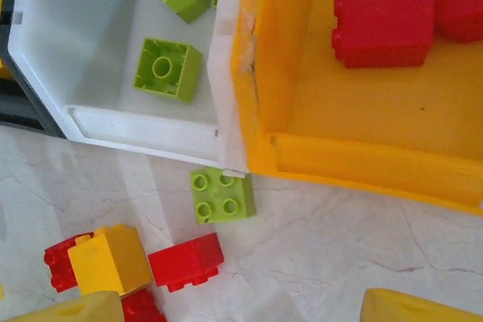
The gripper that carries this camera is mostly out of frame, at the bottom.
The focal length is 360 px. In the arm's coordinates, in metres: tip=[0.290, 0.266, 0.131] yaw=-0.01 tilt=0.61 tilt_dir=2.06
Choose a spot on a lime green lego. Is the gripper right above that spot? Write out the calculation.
Lime green lego: at (222, 196)
Where the gripper would land: (305, 248)
Gap right in the picture ≈ -0.043 m
Gap up in the picture ≈ 0.030 m
Picture right, in the arm's axes = (cos(yaw), sin(yaw)) = (cos(-0.01), sin(-0.01)) = (1.000, -0.010)
Picture up, in the arm's axes = (-sin(yaw), cos(yaw)) = (0.010, 1.000)
Move = gap right × picture right + gap up × picture up = -0.043 × (1.000, -0.010) + 0.030 × (0.010, 1.000) = (-0.043, 0.030) m
Target = tip + move = (0.290, 0.266) + (-0.043, 0.030) = (0.247, 0.296) m
Distance to move = √((-0.043)² + 0.030²) = 0.052 m
Lined up (within 0.02 m)? 0.052 ≥ 0.02, so no
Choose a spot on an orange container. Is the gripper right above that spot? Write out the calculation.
Orange container: at (435, 132)
Where the gripper would land: (305, 248)
Gap right in the picture ≈ 0.068 m
Gap up in the picture ≈ 0.061 m
Picture right, in the arm's axes = (cos(yaw), sin(yaw)) = (cos(-0.01), sin(-0.01)) = (1.000, -0.010)
Picture up, in the arm's axes = (-sin(yaw), cos(yaw)) = (0.010, 1.000)
Move = gap right × picture right + gap up × picture up = 0.068 × (1.000, -0.010) + 0.061 × (0.010, 1.000) = (0.069, 0.060) m
Target = tip + move = (0.290, 0.266) + (0.069, 0.060) = (0.359, 0.326) m
Distance to move = √(0.069² + 0.060²) = 0.091 m
Lined up (within 0.02 m)? 0.091 ≥ 0.02, so no
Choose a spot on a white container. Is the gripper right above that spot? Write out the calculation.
White container: at (87, 10)
Where the gripper would land: (305, 248)
Gap right in the picture ≈ -0.116 m
Gap up in the picture ≈ 0.139 m
Picture right, in the arm's axes = (cos(yaw), sin(yaw)) = (cos(-0.01), sin(-0.01)) = (1.000, -0.010)
Picture up, in the arm's axes = (-sin(yaw), cos(yaw)) = (0.010, 1.000)
Move = gap right × picture right + gap up × picture up = -0.116 × (1.000, -0.010) + 0.139 × (0.010, 1.000) = (-0.115, 0.140) m
Target = tip + move = (0.290, 0.266) + (-0.115, 0.140) = (0.175, 0.406) m
Distance to move = √((-0.115)² + 0.140²) = 0.181 m
Lined up (within 0.02 m)? 0.181 ≥ 0.02, so no
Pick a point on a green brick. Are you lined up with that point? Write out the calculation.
Green brick: at (169, 64)
Where the gripper would land: (305, 248)
Gap right in the picture ≈ -0.076 m
Gap up in the picture ≈ 0.110 m
Picture right, in the arm's axes = (cos(yaw), sin(yaw)) = (cos(-0.01), sin(-0.01)) = (1.000, -0.010)
Picture up, in the arm's axes = (-sin(yaw), cos(yaw)) = (0.010, 1.000)
Move = gap right × picture right + gap up × picture up = -0.076 × (1.000, -0.010) + 0.110 × (0.010, 1.000) = (-0.075, 0.111) m
Target = tip + move = (0.290, 0.266) + (-0.075, 0.111) = (0.215, 0.377) m
Distance to move = √((-0.075)² + 0.111²) = 0.134 m
Lined up (within 0.02 m)? 0.134 ≥ 0.02, so no
